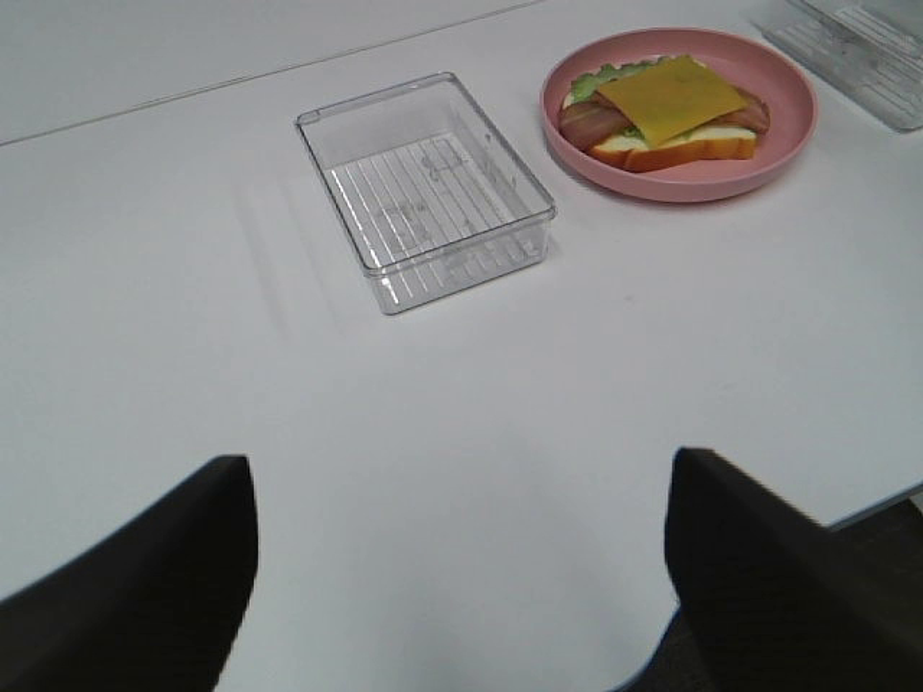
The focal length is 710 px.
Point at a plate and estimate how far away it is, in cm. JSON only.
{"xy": [752, 65], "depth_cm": 59.7}
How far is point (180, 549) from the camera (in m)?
0.091
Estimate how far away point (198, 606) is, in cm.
9.6
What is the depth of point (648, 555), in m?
0.360
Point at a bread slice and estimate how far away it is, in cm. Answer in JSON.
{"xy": [626, 152], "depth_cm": 53.5}
